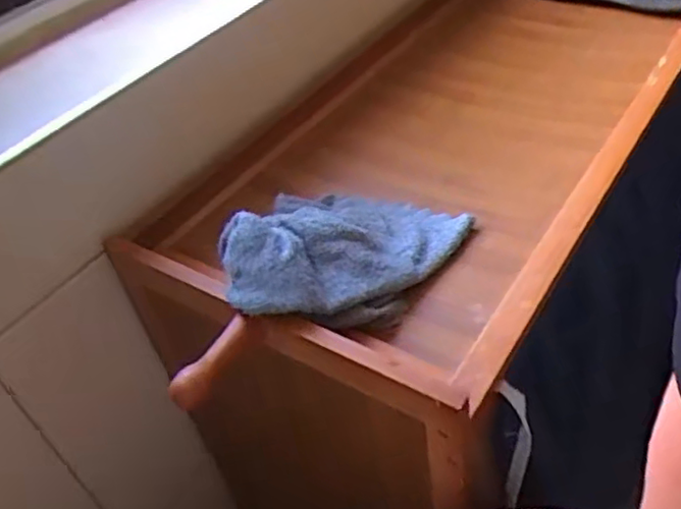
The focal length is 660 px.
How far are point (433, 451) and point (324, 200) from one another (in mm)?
224

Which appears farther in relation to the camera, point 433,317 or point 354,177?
point 354,177

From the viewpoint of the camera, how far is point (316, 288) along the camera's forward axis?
0.403 metres

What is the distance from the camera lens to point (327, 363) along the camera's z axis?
15.15 inches

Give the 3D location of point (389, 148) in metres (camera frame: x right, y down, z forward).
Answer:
(0.043, -0.093, 0.575)

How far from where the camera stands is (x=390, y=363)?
1.202ft

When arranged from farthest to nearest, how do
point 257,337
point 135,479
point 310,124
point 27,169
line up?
point 135,479
point 310,124
point 27,169
point 257,337

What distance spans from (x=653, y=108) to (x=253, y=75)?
0.354 m

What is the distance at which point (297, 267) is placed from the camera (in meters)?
0.401

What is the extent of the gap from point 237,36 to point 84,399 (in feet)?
1.299

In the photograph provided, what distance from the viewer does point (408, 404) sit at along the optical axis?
363mm

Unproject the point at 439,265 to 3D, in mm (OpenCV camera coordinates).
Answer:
(69, 7, 462)

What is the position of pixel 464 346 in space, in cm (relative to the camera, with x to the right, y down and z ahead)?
(7.7, 5.7, 41.2)

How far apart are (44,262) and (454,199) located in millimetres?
335

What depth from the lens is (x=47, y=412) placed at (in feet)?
2.172

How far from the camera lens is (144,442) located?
0.734m

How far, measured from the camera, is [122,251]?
47.9cm

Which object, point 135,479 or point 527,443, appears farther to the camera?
point 135,479

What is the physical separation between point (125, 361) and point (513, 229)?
16.41 inches

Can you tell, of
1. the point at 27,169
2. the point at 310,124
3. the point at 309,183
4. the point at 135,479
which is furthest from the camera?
the point at 135,479

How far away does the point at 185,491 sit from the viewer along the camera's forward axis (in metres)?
0.783

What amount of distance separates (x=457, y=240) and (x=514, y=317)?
0.274 feet

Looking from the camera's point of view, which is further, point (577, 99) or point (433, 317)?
point (577, 99)
